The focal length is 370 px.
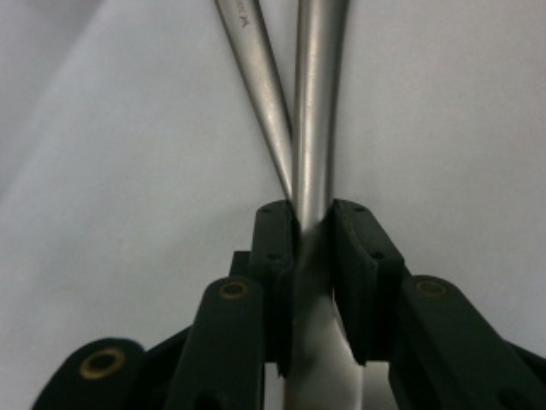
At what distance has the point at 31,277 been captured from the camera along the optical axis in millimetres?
114

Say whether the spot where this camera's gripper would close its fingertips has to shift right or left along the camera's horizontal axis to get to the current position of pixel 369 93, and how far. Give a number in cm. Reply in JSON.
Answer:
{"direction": "right", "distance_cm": 1.8}

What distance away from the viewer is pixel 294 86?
4.21 inches

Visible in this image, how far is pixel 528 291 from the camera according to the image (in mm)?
110

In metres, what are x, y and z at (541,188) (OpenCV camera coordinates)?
(0.082, -0.005, 0.110)

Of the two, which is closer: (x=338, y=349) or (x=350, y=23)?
(x=338, y=349)

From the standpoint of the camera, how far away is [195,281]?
112 millimetres

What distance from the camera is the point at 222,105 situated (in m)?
0.113

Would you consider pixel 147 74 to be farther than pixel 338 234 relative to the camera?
Yes

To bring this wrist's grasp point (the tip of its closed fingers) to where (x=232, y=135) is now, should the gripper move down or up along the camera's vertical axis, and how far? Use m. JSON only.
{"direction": "up", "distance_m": 0.029}

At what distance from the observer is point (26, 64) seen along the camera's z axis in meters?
0.115

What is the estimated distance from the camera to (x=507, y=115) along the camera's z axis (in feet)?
0.363

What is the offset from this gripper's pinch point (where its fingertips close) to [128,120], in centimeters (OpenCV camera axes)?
(-5.6, -3.3, 0.0)

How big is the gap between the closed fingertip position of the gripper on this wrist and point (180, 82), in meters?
0.060

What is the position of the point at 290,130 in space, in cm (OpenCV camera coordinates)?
(0.5, -2.1, 10.3)

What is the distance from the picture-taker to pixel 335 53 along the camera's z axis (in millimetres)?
96

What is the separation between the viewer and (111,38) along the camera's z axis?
0.114 m

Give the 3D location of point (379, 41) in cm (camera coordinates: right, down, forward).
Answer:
(3.3, -5.0, 11.2)

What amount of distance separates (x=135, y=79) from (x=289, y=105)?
0.048 m

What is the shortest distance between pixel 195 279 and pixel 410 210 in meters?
0.068

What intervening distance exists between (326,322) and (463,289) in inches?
1.99

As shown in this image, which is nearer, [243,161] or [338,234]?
[338,234]

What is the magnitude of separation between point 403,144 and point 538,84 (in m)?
0.045

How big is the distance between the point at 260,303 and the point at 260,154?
59 mm

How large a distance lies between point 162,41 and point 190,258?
0.219ft
